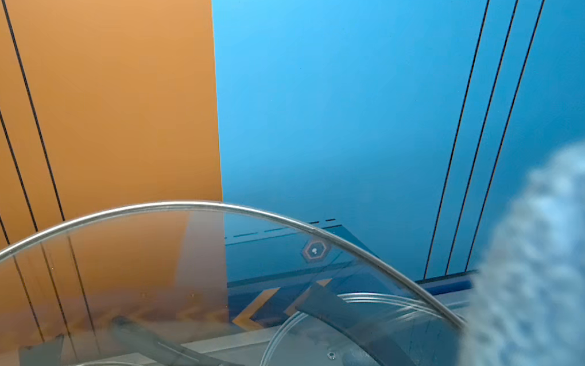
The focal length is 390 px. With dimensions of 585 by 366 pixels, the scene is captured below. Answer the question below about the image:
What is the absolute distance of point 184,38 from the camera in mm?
392

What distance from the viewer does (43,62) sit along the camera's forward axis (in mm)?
346

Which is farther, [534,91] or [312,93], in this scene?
[534,91]

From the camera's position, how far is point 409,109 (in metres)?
0.539

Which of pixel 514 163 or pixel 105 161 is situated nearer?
pixel 105 161

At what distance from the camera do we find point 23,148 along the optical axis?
374mm

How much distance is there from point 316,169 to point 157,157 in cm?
21.0

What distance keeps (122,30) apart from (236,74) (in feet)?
0.433

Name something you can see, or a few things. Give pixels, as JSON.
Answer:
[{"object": "pot lid", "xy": [137, 253]}]

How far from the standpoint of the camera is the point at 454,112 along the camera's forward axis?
1.861 feet

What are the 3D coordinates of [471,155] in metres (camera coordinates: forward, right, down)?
(0.611, 0.237, -0.037)

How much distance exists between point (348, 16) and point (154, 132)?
0.820 feet

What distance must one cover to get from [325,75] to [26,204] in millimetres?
387

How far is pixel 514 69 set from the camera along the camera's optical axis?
568 mm

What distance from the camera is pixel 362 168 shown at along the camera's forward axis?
1.826 ft

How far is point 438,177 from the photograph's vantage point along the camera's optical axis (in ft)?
2.003

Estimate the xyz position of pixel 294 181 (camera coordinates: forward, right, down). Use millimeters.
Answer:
(527, -3, -2)

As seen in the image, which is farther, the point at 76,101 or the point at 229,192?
the point at 229,192
